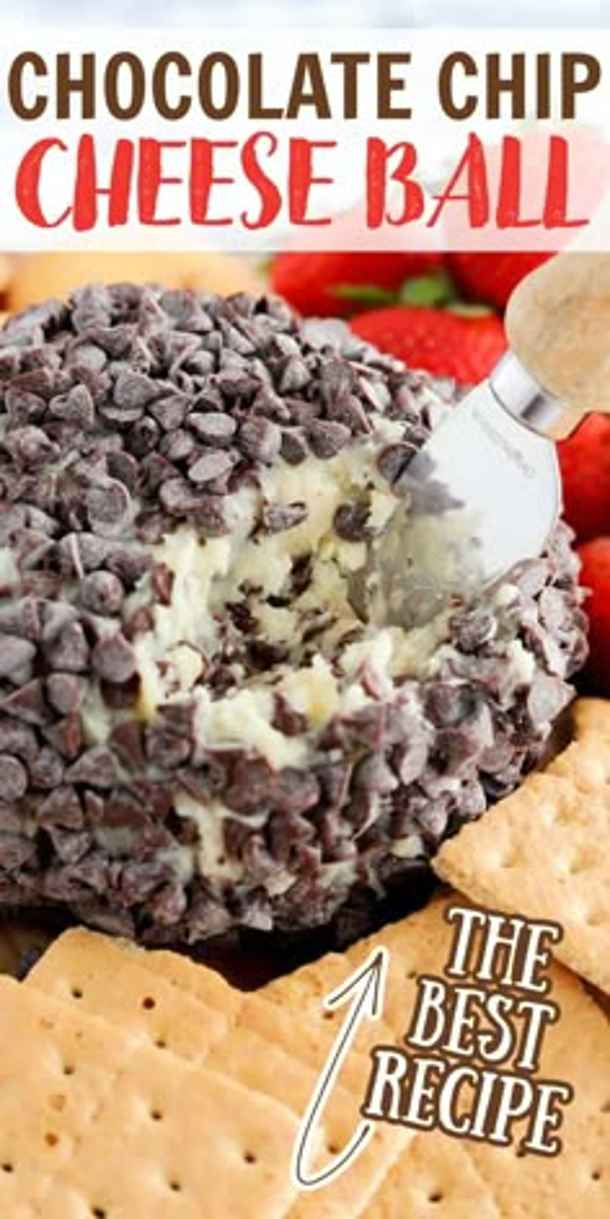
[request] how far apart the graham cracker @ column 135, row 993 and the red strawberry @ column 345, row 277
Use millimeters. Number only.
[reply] 207
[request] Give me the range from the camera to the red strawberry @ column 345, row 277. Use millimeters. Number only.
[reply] 669
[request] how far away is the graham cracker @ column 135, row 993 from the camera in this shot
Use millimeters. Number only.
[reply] 517
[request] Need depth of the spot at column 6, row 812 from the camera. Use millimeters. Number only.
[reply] 506
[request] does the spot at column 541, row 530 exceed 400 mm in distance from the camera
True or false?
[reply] true
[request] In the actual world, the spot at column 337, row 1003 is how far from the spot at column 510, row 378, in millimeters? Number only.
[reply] 109
